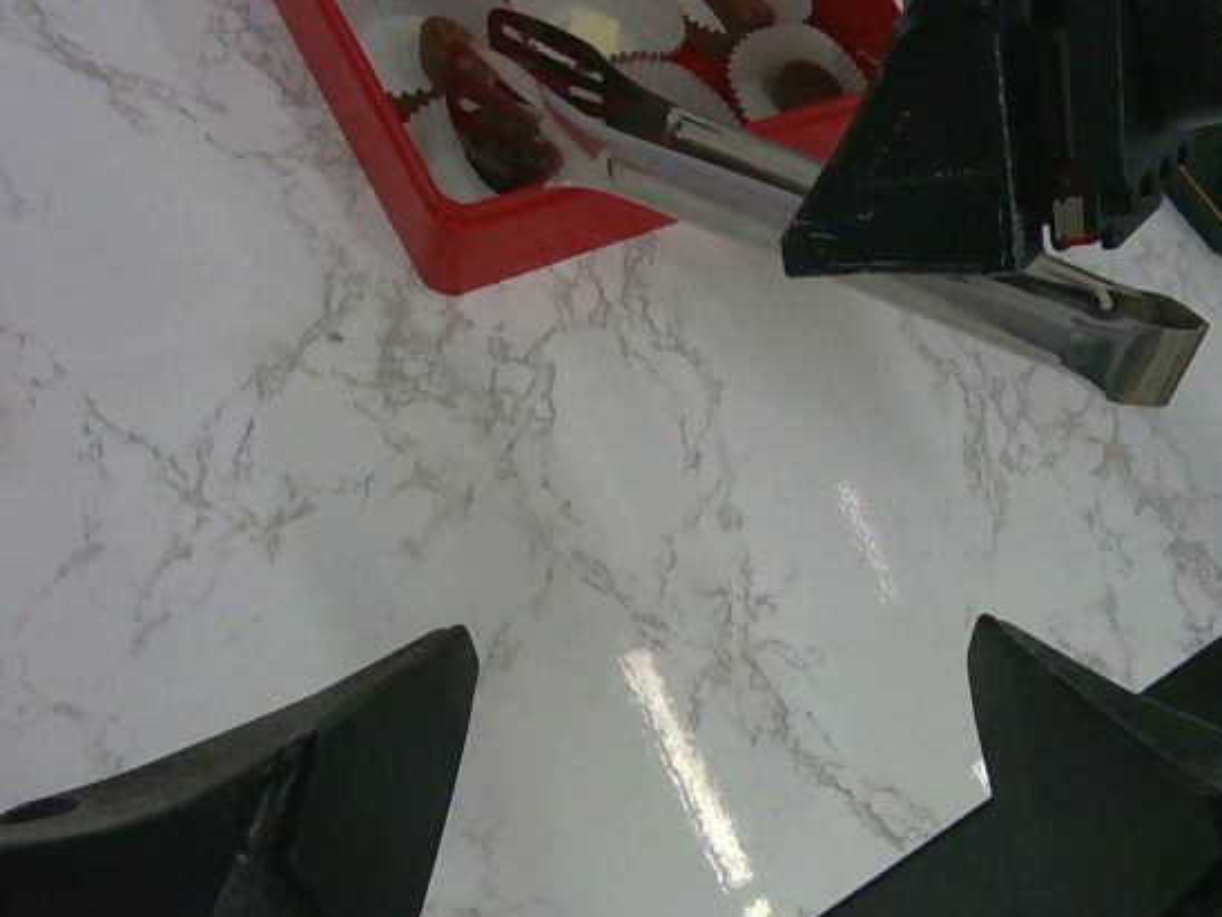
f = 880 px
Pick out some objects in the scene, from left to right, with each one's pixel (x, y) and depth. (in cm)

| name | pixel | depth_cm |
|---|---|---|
| white paper cup | [429, 128] | 35.2 |
| brown chocolate | [438, 34] | 36.9 |
| white paper cup | [674, 83] | 39.7 |
| white paper cup | [763, 54] | 42.4 |
| brown chocolate | [797, 83] | 43.5 |

